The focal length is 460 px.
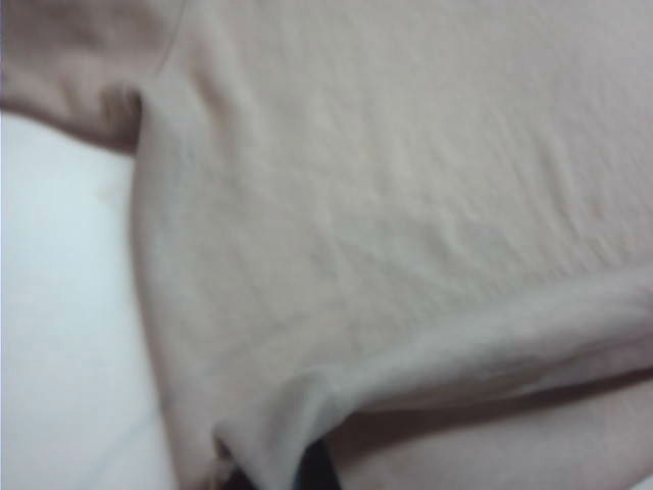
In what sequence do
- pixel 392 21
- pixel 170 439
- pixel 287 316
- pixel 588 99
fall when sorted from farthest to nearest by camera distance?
1. pixel 588 99
2. pixel 392 21
3. pixel 287 316
4. pixel 170 439

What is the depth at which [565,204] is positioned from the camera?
269 mm

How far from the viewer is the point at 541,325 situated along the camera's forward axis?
22.1 cm

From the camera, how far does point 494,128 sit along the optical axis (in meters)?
0.264

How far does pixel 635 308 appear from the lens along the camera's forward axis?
0.246 m

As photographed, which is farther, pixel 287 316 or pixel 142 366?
pixel 287 316

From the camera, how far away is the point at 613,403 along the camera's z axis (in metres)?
0.241

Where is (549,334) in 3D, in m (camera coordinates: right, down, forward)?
(0.101, 0.042, 0.220)

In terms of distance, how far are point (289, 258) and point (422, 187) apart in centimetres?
8.2

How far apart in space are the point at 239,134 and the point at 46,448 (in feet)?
0.415

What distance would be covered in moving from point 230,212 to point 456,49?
0.176 meters

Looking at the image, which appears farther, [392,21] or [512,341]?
[392,21]

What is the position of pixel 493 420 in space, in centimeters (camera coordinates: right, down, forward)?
(7.2, 7.9, 21.2)

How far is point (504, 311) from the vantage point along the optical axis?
220mm

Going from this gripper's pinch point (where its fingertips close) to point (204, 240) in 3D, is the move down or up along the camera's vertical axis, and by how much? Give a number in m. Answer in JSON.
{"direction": "up", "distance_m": 0.040}

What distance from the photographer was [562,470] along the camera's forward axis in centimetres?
21.7

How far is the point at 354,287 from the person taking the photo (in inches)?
7.61

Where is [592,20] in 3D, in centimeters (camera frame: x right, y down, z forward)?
(19.6, -17.1, 35.3)

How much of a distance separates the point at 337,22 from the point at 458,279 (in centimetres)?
14.1

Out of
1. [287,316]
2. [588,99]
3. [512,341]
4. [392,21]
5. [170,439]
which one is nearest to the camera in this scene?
[170,439]

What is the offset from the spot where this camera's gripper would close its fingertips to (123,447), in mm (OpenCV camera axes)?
(-56, 24, 48)

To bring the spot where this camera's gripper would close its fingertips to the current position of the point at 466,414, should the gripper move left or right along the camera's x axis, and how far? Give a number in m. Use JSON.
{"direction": "right", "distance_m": 0.068}

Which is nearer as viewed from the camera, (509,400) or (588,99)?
(509,400)

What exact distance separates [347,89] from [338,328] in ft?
0.379

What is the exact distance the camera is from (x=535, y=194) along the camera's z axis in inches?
10.26

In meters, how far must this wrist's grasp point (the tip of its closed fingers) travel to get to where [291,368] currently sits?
0.077
